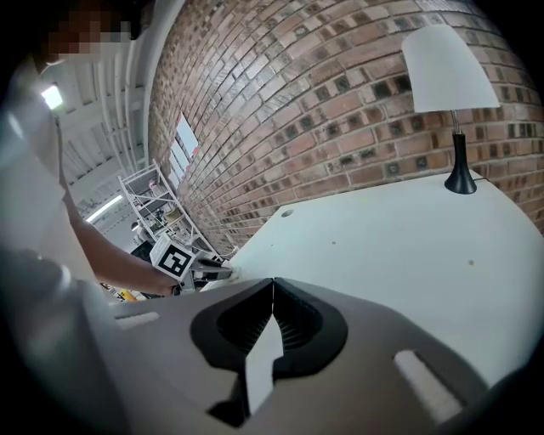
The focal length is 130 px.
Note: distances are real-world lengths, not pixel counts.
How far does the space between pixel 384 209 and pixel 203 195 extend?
4.293 ft

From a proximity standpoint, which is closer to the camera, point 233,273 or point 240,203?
point 233,273

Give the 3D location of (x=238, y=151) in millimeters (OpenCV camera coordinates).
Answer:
(-184, -340, 619)

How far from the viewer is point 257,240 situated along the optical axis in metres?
0.474

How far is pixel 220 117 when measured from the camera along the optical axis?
54.5 centimetres

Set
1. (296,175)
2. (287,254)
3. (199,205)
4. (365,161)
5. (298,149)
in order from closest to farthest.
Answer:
1. (287,254)
2. (365,161)
3. (298,149)
4. (296,175)
5. (199,205)

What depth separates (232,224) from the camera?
1.128 m

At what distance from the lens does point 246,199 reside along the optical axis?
0.810 metres

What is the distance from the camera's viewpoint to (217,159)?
29.20 inches

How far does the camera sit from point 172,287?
0.222 metres

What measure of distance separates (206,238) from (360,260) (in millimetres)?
2230

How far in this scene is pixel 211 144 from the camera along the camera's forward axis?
69.5cm

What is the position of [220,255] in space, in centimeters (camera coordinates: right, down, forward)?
(-92.2, 67.8, 209.1)

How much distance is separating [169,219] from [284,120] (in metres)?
2.043

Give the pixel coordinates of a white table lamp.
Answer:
(449, 76)

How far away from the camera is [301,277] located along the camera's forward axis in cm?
23.8

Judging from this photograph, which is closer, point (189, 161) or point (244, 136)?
point (244, 136)

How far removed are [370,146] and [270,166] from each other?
40.8 centimetres
